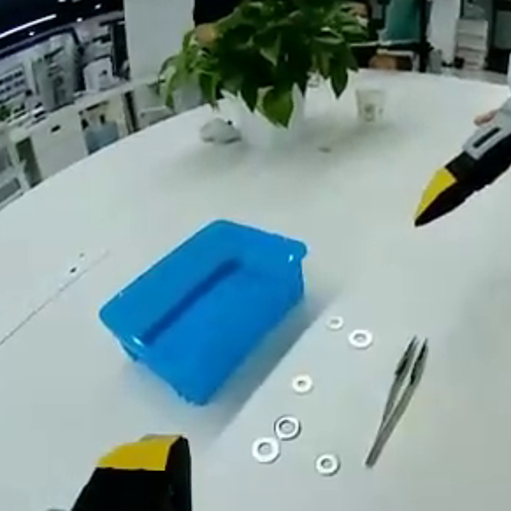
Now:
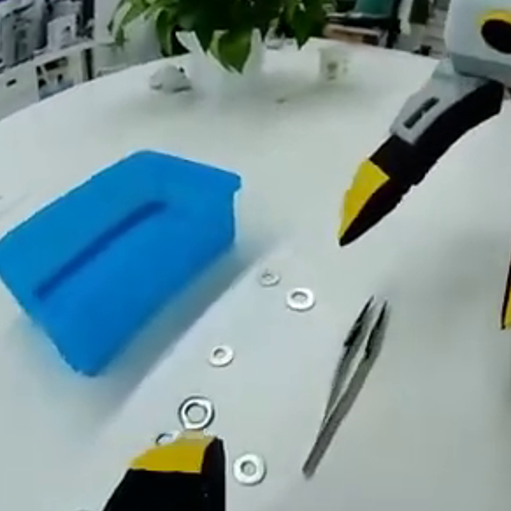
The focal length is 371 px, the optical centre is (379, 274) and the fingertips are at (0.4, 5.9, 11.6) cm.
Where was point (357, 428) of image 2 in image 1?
[408, 434]
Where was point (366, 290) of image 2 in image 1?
[410, 331]
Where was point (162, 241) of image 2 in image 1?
[246, 298]
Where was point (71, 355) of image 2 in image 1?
[183, 389]
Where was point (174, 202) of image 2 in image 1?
[250, 264]
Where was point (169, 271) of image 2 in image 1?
[257, 324]
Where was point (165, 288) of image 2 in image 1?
[252, 336]
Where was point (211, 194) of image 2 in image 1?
[282, 258]
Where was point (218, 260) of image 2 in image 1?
[292, 312]
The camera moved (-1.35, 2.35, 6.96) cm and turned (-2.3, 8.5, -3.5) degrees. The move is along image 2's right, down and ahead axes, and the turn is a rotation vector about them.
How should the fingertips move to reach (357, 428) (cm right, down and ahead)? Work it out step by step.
Match in image 1: (408, 434)
Lens distortion: too large to triangulate
Depth by eye ≈ 17.4 cm
Right of the camera ≈ -1.1 cm
Down from the camera ≈ 7.7 cm
From the fingertips = (right, down, depth) - fingertips = (-1.1, 7.7, 17.4) - (0.4, 5.9, 11.6) = (-1.5, 1.8, 5.8) cm
Between the fingers? no
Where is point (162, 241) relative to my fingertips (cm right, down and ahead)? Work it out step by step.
Match in image 1: (246, 298)
Lens distortion: too large to triangulate
Depth by eye ≈ 18.8 cm
Right of the camera ≈ -12.5 cm
Down from the camera ≈ -1.9 cm
From the fingertips = (right, down, depth) - fingertips = (-12.5, -1.9, 18.8) - (0.4, 5.9, 11.6) = (-12.9, -7.8, 7.2) cm
Between the fingers? no
